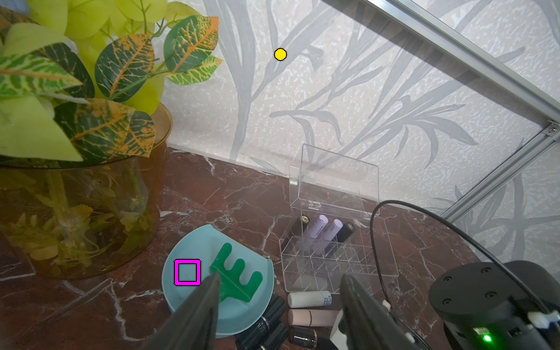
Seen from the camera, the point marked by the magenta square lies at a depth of 26.9 centimeters.
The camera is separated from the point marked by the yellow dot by 39.8 centimeters.
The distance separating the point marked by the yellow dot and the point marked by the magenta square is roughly 39.9 centimeters.
